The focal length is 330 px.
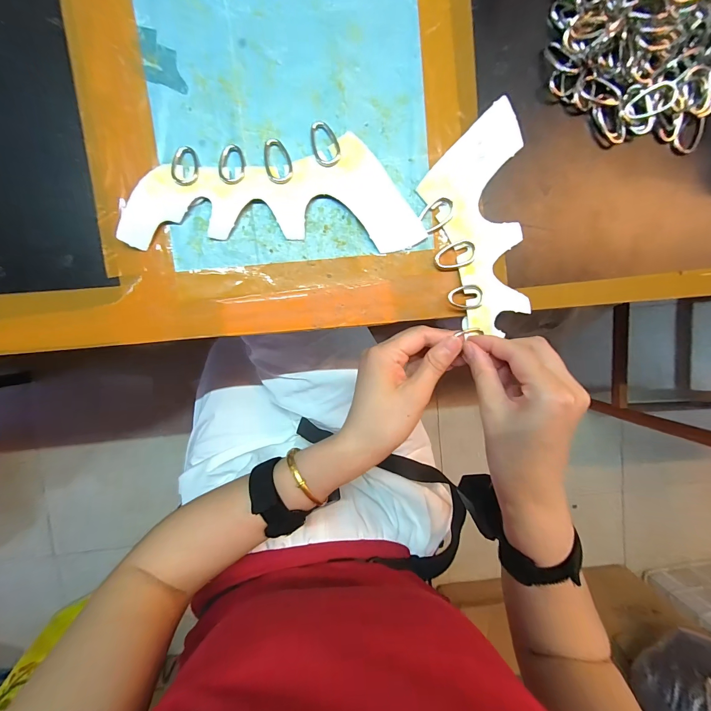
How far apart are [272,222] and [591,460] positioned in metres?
1.296

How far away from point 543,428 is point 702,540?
4.885 ft

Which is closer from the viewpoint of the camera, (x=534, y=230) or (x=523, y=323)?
(x=534, y=230)

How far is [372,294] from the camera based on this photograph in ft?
0.868

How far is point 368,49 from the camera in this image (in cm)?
25.0

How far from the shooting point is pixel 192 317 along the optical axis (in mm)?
257

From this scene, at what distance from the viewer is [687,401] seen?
101.5 cm

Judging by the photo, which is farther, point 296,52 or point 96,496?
point 96,496

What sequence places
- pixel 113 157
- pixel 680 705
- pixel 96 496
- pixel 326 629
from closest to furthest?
pixel 326 629 → pixel 113 157 → pixel 680 705 → pixel 96 496

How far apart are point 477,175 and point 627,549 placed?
1.449m

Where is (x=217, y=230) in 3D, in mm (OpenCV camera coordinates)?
(-105, -95, 252)

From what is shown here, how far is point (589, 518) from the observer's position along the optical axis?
115.6cm

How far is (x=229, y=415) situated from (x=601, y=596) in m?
1.239

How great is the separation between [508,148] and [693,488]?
141.6 centimetres

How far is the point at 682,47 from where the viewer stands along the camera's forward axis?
243mm

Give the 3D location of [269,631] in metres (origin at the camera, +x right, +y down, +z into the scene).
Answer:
(-0.057, 0.184, 0.221)

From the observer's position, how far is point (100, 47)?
0.784ft

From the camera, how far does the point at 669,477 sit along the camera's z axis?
105.9 centimetres

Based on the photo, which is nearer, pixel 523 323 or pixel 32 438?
pixel 523 323

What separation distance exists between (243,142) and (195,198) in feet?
0.181

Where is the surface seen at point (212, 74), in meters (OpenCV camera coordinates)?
(-0.106, -0.208, 0.246)

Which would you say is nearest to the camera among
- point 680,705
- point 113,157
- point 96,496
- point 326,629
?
point 326,629

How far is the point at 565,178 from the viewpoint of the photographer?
267 millimetres
